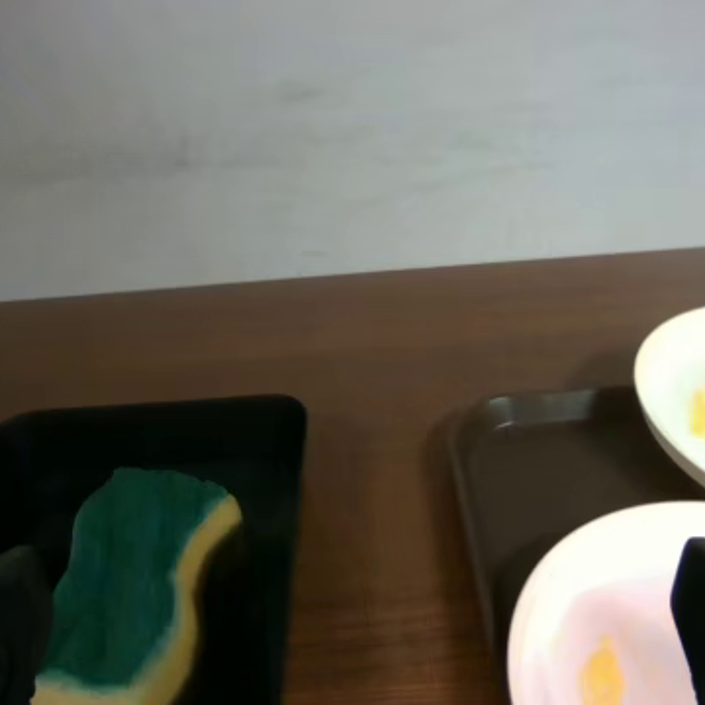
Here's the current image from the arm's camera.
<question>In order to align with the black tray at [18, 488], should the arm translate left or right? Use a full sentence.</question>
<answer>Compared with the jaws, the black tray at [18, 488] is off to the left.</answer>
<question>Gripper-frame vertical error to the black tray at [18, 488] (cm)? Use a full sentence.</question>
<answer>The gripper's vertical error to the black tray at [18, 488], expressed in its own frame, is 15.8 cm down.</answer>
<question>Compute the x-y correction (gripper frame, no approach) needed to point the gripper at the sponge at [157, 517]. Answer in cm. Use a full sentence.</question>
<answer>To center the sponge at [157, 517] on the tool axis, the gripper moves 9.8 cm left and 13.0 cm down.</answer>
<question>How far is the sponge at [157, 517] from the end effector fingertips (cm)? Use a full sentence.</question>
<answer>The sponge at [157, 517] lies roughly 23.2 cm from the fingertips.</answer>
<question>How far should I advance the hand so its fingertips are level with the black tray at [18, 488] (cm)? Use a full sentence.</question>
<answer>To be level with the black tray at [18, 488], the gripper must still advance 22.2 cm.</answer>
